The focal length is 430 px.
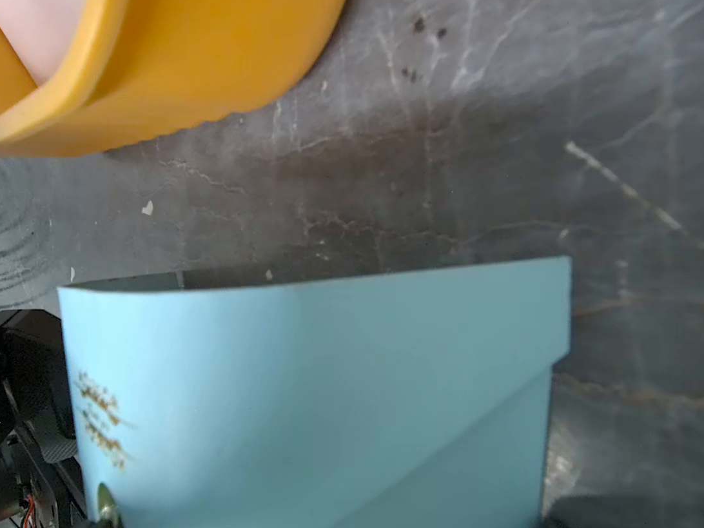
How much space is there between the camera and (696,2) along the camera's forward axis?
0.253 feet

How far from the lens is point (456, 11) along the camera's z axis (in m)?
0.10

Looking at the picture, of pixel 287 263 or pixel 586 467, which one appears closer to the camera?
pixel 586 467

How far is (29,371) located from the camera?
178 millimetres

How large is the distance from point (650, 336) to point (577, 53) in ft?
0.17

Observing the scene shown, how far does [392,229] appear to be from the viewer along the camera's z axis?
4.57 inches

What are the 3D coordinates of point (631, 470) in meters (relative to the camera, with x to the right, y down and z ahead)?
(0.054, 0.037, 0.085)

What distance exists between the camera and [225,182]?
0.16 metres

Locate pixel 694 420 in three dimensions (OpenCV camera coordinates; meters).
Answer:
(0.060, 0.026, 0.079)

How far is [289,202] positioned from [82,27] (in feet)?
0.24

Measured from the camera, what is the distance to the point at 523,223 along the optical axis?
0.10 meters

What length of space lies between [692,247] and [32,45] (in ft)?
0.90

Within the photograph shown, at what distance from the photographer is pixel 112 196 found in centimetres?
22.3

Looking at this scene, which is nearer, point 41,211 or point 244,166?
point 244,166

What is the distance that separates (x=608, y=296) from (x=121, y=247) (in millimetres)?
218

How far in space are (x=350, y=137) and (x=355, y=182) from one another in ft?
0.04

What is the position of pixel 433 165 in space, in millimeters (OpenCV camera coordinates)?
(19, -22, 108)

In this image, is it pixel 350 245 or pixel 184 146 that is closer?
pixel 350 245

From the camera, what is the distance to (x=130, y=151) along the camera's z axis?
0.21 m

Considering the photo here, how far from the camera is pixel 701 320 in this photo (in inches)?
3.08

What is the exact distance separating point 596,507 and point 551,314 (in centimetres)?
3.9

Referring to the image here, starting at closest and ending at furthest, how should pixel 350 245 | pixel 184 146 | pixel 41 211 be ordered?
pixel 350 245 < pixel 184 146 < pixel 41 211

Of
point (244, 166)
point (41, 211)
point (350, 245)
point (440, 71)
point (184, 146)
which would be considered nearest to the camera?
point (440, 71)
